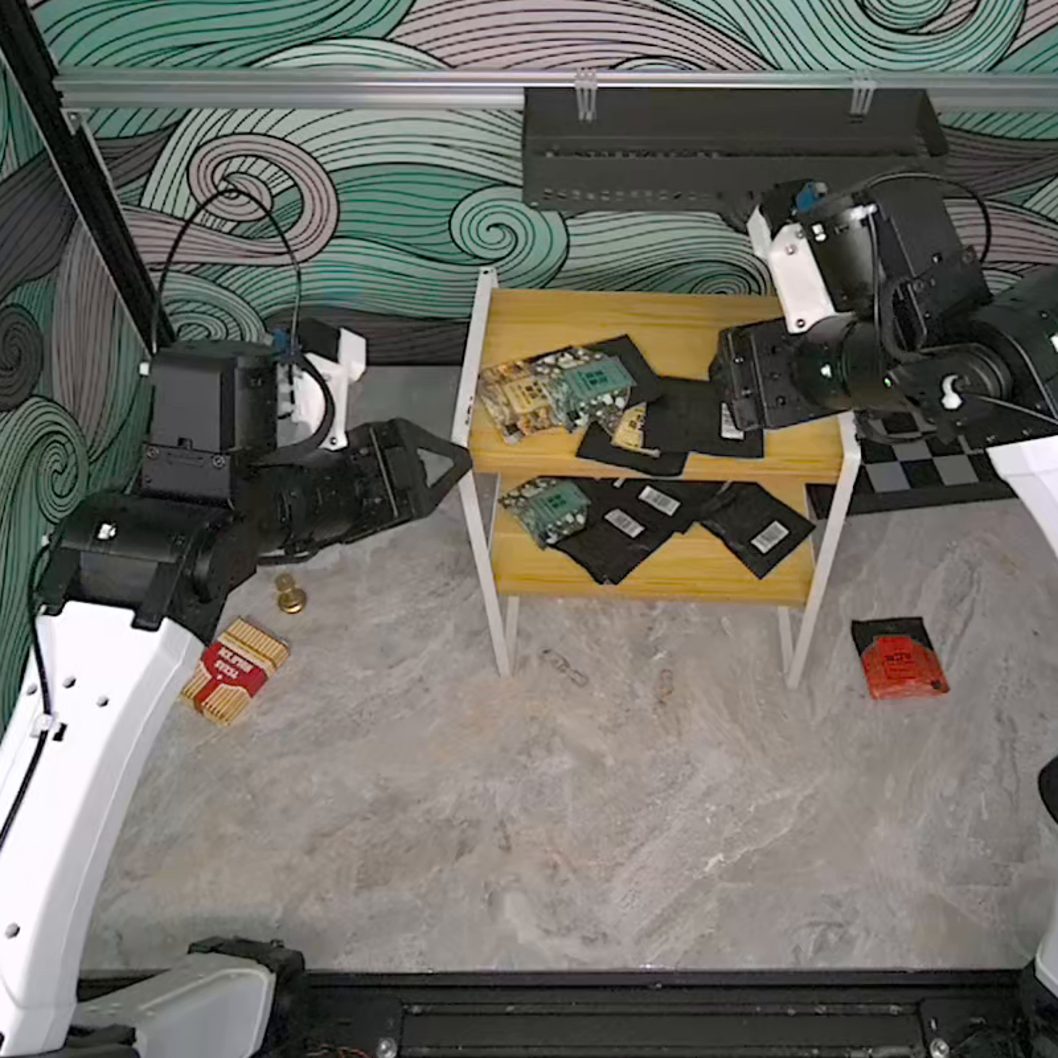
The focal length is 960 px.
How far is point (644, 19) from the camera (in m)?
0.936
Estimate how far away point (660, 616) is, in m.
1.007
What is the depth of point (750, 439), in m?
0.718
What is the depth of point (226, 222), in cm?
112.5
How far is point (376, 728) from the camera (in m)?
0.930
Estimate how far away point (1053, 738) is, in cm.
92.0
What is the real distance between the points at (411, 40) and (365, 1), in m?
0.055
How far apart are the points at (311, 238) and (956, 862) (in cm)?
94.3
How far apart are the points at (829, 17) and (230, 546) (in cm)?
77.2
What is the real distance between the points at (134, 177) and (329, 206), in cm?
21.2
